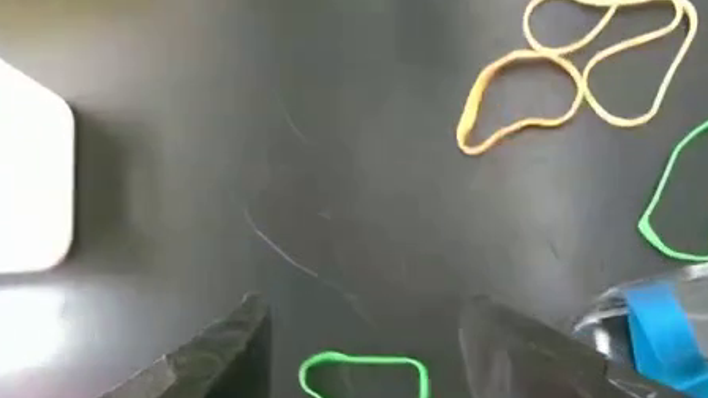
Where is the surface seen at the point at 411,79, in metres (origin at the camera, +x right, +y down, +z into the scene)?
(0.032, -0.067, 0.297)

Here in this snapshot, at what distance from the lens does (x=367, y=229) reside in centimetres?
28.8

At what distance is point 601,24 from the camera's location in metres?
0.276

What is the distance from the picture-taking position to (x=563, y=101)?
27.5cm

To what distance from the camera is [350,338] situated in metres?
0.279

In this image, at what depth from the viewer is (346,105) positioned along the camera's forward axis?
30.4 cm

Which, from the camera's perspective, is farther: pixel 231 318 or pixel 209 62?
pixel 209 62

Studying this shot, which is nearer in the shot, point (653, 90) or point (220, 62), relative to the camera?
point (653, 90)

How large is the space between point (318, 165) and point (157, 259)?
0.395 feet

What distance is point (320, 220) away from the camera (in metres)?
0.295

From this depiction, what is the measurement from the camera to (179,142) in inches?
12.92

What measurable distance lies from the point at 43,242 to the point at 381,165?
218 mm

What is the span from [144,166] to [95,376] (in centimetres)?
14.0

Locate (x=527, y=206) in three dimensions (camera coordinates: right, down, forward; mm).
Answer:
(89, 4, 270)

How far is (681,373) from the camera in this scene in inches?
7.94

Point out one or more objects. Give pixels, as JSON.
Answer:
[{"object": "small green band", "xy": [362, 387]}]

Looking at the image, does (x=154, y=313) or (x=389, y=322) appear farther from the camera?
(x=154, y=313)

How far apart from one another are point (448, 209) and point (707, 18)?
0.156 m
